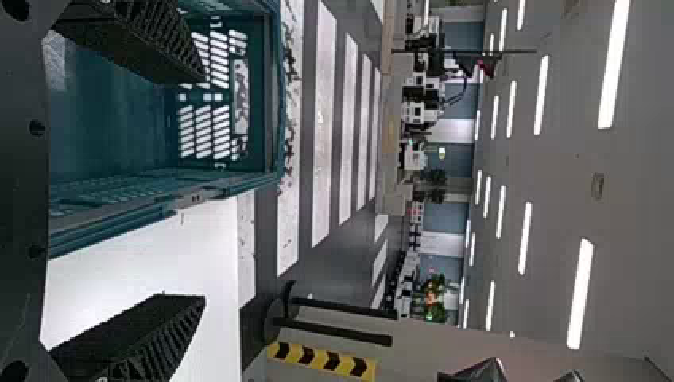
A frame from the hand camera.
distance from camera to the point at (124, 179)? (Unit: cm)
35.6cm
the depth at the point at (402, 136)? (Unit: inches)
373.7in
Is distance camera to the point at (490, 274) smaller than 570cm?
No
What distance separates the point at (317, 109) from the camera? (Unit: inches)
124.5in
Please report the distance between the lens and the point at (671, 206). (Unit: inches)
94.6in
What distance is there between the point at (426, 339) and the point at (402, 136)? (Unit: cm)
736.4cm
